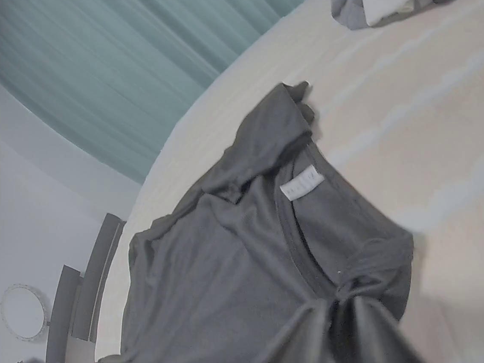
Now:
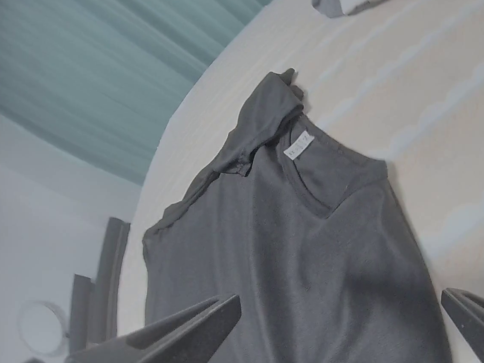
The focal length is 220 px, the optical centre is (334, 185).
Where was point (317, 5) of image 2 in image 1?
[337, 15]
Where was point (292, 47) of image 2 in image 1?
[307, 58]
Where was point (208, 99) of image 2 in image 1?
[214, 107]
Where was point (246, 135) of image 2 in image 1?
[241, 159]
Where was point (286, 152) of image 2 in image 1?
[283, 189]
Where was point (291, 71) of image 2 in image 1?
[304, 85]
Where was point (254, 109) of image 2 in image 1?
[253, 128]
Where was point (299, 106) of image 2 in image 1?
[306, 133]
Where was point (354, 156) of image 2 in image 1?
[376, 213]
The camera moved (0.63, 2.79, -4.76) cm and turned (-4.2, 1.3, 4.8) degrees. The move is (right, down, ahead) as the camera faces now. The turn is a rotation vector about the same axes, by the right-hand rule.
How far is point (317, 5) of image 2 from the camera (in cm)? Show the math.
Match in image 1: (337, 15)
Lens distortion: too large to triangulate
Depth ≈ 35.2 cm
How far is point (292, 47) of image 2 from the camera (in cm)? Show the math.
Match in image 1: (307, 58)
Lens distortion: too large to triangulate
Depth ≈ 35.5 cm
